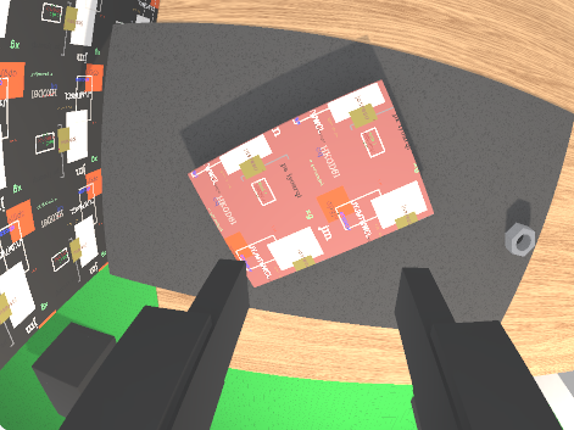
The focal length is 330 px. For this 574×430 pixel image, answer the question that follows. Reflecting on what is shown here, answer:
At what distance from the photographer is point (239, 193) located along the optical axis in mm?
366

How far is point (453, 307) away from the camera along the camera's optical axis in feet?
1.373

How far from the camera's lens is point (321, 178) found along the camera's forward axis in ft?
1.149

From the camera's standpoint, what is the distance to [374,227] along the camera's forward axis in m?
0.362

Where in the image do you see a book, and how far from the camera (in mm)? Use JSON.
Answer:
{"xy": [315, 185], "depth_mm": 354}

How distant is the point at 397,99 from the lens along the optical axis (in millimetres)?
336

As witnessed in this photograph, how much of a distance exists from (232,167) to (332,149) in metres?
0.111

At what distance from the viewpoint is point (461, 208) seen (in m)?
0.369

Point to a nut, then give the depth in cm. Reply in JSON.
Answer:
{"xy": [523, 244], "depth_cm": 36.5}

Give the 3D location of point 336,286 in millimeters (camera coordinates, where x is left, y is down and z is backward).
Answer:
(-65, 95, -425)

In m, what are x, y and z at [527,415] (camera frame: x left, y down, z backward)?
(-0.046, 0.041, -0.044)

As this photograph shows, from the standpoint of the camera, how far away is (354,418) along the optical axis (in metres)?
1.726

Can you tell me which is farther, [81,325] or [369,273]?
[81,325]

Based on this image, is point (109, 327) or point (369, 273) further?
point (109, 327)

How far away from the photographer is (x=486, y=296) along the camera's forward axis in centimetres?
40.7

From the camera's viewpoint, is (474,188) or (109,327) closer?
(474,188)

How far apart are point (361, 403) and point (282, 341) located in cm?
156.8

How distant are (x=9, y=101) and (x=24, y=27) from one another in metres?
0.128

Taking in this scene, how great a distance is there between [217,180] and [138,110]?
145 mm
